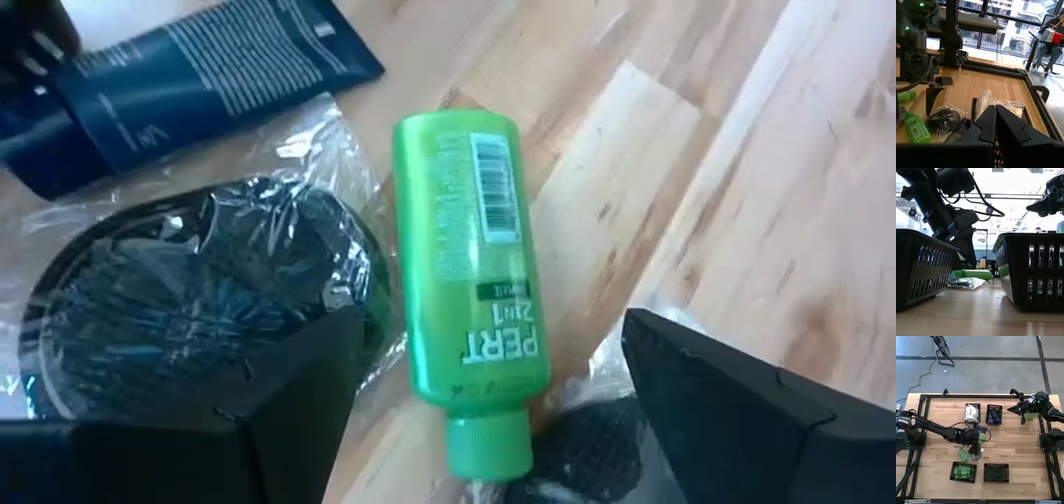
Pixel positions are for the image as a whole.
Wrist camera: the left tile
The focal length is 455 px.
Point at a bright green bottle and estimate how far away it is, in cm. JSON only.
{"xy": [469, 286], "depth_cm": 11.5}
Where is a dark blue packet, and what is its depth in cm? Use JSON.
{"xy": [184, 77], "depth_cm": 12.1}
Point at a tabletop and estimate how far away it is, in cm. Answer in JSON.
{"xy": [784, 183], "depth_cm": 16.5}
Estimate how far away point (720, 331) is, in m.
0.150
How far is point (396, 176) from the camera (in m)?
0.126
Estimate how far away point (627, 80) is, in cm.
16.4
